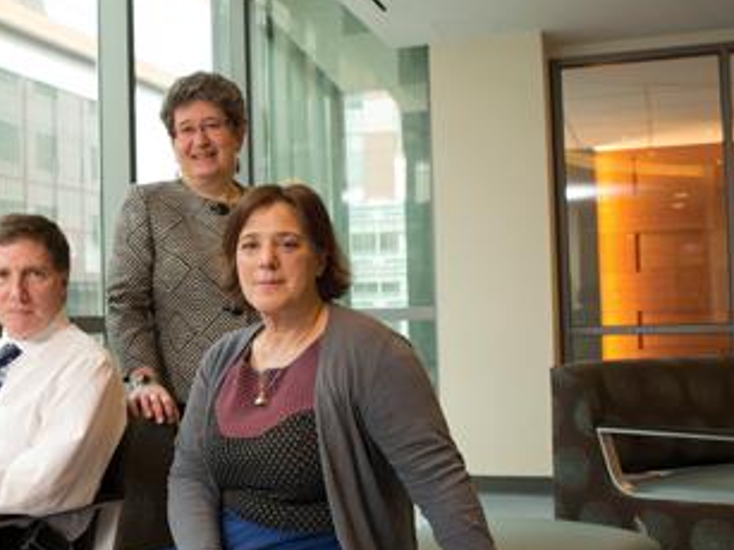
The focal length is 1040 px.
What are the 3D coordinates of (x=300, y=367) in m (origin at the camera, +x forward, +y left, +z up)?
(1.90, 0.12, -0.17)

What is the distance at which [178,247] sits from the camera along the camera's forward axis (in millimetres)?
2591

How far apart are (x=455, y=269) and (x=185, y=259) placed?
4369 millimetres

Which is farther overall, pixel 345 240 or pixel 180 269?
pixel 345 240

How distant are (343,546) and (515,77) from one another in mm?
5415

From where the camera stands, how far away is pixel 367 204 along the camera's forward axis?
710 cm

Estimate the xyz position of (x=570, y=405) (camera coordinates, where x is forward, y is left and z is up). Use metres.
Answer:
(4.01, -0.74, -0.48)

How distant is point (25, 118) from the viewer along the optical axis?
4.45 m

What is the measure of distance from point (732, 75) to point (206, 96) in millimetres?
5351

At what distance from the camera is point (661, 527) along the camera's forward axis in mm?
3761

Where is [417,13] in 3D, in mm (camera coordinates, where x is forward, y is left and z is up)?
(6182, -281, 1526)

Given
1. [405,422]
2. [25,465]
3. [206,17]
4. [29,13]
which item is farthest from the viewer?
[206,17]

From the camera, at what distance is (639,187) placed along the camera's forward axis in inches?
279

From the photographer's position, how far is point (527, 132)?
22.2 feet

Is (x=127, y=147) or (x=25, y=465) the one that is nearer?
(x=25, y=465)

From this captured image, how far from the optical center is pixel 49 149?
183 inches

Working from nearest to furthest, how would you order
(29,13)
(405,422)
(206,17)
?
(405,422) < (29,13) < (206,17)

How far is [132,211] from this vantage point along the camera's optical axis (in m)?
2.63

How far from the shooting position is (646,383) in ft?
14.1

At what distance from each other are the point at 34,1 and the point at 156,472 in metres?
2.96

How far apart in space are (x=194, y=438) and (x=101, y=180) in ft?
11.3

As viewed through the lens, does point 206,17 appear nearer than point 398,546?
No

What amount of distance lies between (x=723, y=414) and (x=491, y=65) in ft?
10.2
